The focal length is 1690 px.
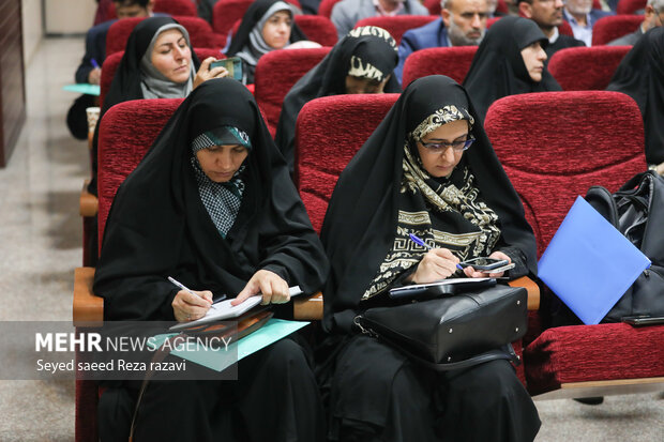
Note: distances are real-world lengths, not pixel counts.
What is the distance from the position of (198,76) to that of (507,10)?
547cm

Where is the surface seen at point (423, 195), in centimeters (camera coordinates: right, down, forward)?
(26, -7, 486)

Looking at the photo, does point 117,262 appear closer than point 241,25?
Yes

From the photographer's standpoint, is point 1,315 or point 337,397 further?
point 1,315

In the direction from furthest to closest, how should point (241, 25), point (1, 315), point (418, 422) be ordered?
point (241, 25), point (1, 315), point (418, 422)

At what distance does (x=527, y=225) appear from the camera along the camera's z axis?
5.07 metres

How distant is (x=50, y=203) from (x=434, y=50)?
2.60 m

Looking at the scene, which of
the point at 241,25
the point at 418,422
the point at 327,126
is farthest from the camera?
the point at 241,25

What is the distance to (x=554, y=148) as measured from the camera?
5.65 meters

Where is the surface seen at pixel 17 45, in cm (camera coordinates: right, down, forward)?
(-222, -124, 1199)

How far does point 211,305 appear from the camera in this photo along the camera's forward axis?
4266 mm

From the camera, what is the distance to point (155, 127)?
5.18m

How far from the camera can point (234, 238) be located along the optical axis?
469 cm

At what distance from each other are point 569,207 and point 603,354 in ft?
3.75

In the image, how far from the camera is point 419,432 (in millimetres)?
4210

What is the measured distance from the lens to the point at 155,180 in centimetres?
443

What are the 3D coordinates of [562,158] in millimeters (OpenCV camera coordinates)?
(772, -208, 5668)

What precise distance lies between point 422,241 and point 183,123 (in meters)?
0.76

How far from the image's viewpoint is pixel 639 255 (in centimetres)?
465

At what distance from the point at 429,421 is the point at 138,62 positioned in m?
3.28

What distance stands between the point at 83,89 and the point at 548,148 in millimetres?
2740

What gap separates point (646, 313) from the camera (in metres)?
4.76

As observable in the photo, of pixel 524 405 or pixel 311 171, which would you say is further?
pixel 311 171
